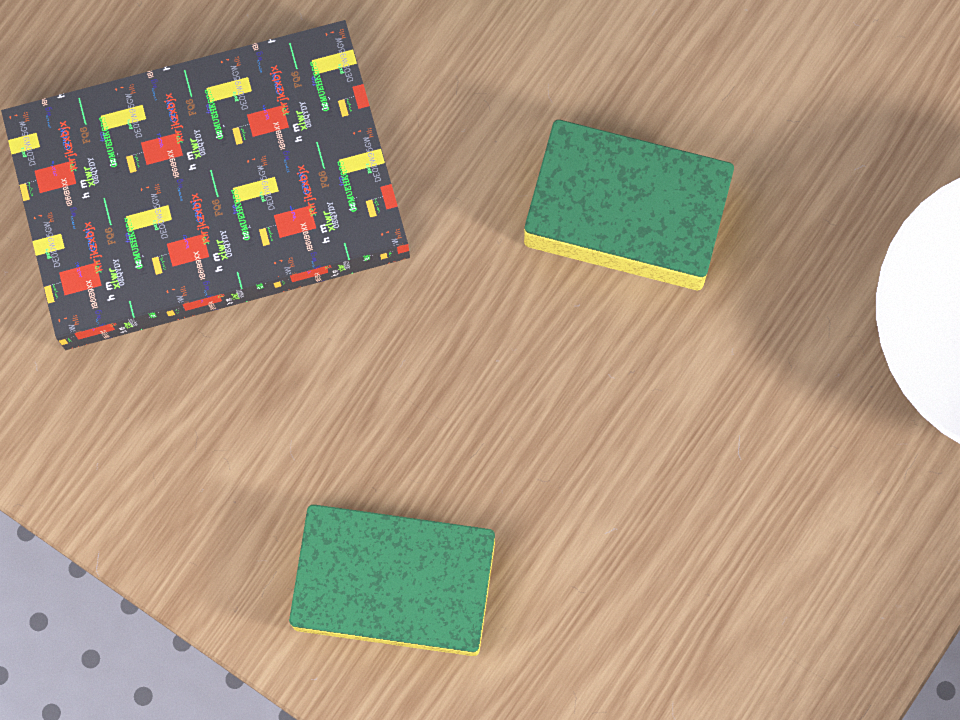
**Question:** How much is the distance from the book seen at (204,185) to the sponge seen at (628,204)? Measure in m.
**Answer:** Roughly 0.25 m.

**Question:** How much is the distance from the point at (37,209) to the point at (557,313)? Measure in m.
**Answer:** Roughly 0.32 m.

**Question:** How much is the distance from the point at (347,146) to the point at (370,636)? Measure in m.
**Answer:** Roughly 0.29 m.

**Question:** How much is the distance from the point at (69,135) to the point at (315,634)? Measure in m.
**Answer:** Roughly 0.33 m.

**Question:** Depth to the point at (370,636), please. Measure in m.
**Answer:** 1.32 m, roughly.

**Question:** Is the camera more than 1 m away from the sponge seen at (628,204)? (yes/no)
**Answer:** yes

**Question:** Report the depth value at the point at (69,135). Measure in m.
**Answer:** Estimated at 1.38 m.

